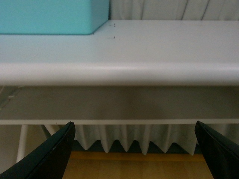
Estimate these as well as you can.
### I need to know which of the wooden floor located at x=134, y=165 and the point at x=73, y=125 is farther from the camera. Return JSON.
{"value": "wooden floor located at x=134, y=165"}

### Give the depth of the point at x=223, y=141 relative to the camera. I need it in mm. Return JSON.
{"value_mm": 77}

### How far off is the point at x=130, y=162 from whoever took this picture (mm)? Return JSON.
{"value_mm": 837}

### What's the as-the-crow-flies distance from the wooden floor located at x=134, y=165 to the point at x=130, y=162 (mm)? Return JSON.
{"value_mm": 27}

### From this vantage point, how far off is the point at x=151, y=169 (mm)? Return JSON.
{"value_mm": 807}

